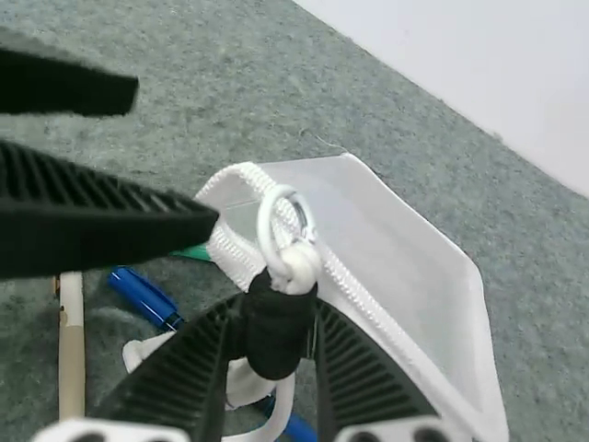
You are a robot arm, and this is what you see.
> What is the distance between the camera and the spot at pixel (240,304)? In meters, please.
0.116 meters.
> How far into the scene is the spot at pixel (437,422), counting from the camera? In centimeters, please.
7.7 centimeters, roughly.
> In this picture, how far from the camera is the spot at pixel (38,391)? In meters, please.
Depth: 0.195 meters.
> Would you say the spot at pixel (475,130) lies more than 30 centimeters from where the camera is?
yes
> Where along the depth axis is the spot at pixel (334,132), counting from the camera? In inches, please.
Around 15.2 inches.
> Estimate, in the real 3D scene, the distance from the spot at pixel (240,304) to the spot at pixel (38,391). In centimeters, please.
I get 14.5 centimeters.
